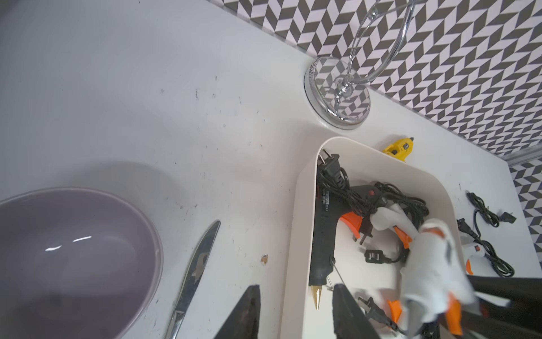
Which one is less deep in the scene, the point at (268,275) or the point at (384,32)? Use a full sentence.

Between the point at (268,275) and the point at (384,32), the lens is nearest to the point at (268,275).

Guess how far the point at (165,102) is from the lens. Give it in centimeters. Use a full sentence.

From the viewpoint of this photo, the point at (165,102) is 21.6 cm away.

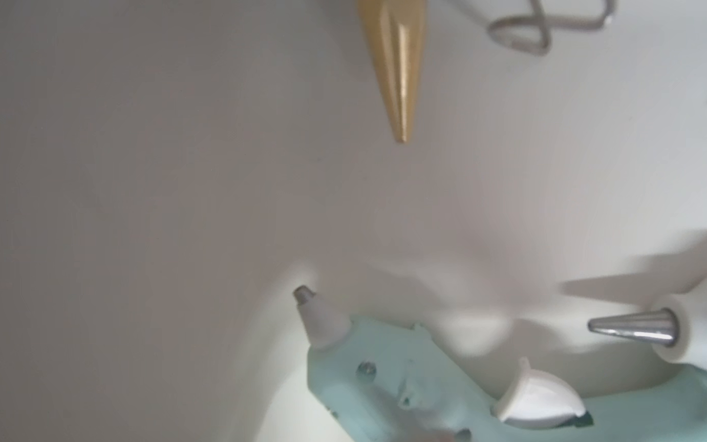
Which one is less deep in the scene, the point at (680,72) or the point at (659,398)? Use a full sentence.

Between the point at (680,72) and the point at (659,398), the lens is nearest to the point at (680,72).

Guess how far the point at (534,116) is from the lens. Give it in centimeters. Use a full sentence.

From the viewpoint of this photo, the point at (534,116) is 8.4 cm away.

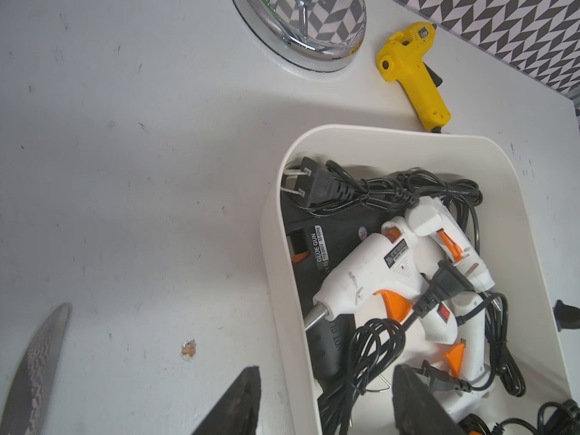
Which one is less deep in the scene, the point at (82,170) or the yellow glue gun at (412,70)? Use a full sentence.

Between the point at (82,170) and the yellow glue gun at (412,70), the lens is nearest to the point at (82,170).

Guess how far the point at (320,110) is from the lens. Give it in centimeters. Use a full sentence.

From the viewpoint of this photo, the point at (320,110) is 26.3 cm away.

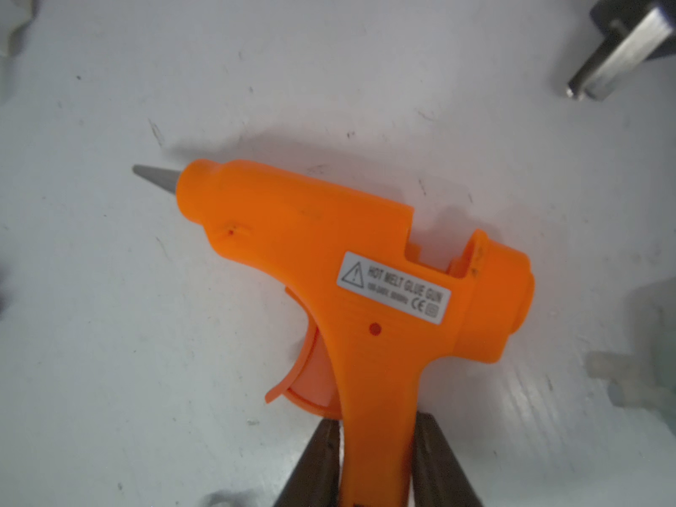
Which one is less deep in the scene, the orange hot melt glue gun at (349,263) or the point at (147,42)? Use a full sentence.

Between the orange hot melt glue gun at (349,263) and the point at (147,42), the lens is nearest to the orange hot melt glue gun at (349,263).

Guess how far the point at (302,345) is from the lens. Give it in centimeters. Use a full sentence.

From the viewpoint of this photo, the point at (302,345) is 9.2 cm away.

